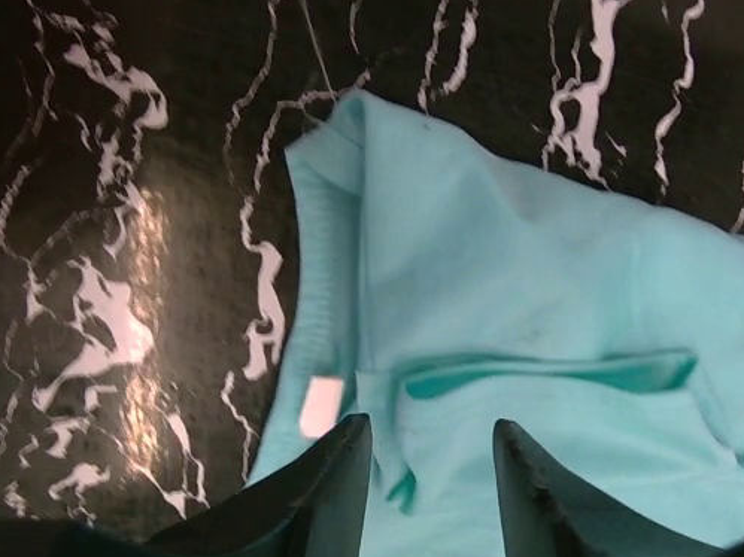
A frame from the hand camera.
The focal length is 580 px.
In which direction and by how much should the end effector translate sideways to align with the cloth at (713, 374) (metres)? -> 0.123 metres right
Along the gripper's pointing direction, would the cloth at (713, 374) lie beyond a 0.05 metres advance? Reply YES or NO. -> YES
